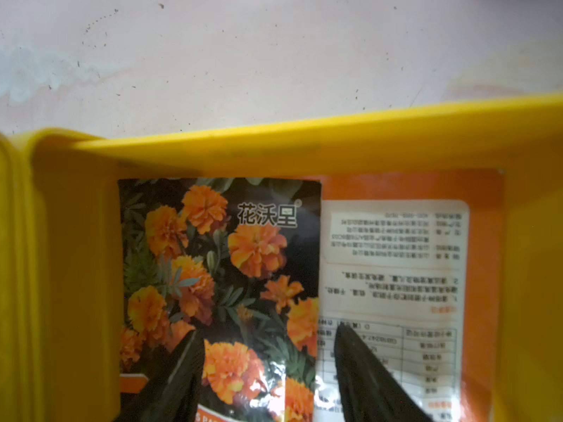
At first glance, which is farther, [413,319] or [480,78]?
[480,78]

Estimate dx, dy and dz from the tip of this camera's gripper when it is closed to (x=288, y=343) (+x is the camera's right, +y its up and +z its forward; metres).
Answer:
(0.008, -0.006, 0.010)

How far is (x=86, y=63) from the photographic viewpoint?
252 mm

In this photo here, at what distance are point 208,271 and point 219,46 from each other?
0.609 ft

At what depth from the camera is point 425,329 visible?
0.098 m

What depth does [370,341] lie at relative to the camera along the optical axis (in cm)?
10.0

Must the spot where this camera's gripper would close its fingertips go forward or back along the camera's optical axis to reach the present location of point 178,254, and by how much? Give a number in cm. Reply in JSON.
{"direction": "forward", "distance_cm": 2.1}

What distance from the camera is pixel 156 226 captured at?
0.392 ft

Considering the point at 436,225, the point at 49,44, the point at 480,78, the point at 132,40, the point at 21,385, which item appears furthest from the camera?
the point at 49,44

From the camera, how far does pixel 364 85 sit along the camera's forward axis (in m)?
0.170

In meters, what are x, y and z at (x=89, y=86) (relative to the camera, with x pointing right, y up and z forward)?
(-0.219, 0.132, 0.253)

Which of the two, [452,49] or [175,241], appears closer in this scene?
[175,241]

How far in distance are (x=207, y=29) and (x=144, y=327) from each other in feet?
0.741

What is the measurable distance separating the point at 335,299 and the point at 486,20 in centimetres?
18.1

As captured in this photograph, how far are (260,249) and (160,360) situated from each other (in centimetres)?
8.1

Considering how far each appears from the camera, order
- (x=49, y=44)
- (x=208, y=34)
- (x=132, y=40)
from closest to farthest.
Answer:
(x=208, y=34), (x=132, y=40), (x=49, y=44)

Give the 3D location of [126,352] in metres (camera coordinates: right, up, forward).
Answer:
(-0.086, -0.073, 0.127)

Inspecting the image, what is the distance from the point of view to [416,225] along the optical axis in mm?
97

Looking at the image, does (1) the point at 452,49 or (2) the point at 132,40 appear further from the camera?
(2) the point at 132,40

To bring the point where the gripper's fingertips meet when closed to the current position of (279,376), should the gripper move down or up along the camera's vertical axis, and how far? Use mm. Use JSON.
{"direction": "down", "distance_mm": 20}

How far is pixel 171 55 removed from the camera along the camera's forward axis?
8.57 inches

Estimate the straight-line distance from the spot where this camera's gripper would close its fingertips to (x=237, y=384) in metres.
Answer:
0.035

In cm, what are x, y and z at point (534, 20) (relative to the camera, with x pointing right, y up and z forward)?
(14.5, 10.2, 14.2)

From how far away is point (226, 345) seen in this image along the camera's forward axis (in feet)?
0.368

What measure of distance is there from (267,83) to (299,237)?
0.458 ft

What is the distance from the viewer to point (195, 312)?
4.56 inches

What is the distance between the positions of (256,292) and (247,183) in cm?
4.7
